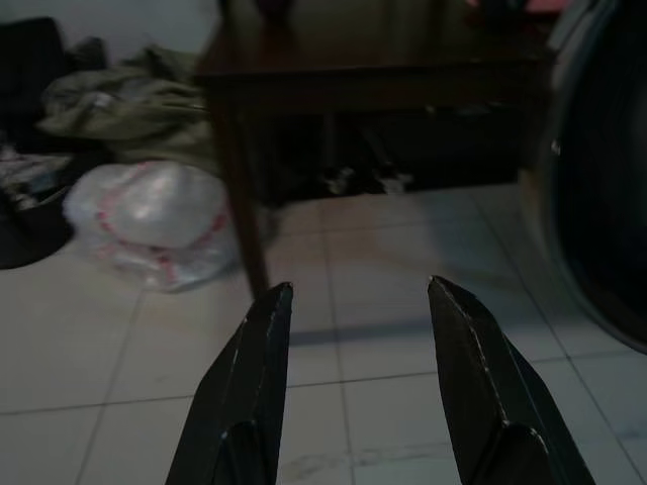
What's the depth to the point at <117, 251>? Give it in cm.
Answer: 118
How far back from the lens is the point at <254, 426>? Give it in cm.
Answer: 7
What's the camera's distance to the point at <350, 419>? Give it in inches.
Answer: 35
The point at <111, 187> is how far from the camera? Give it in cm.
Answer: 114
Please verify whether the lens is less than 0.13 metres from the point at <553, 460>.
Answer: Yes
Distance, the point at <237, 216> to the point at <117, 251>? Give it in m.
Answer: 0.60
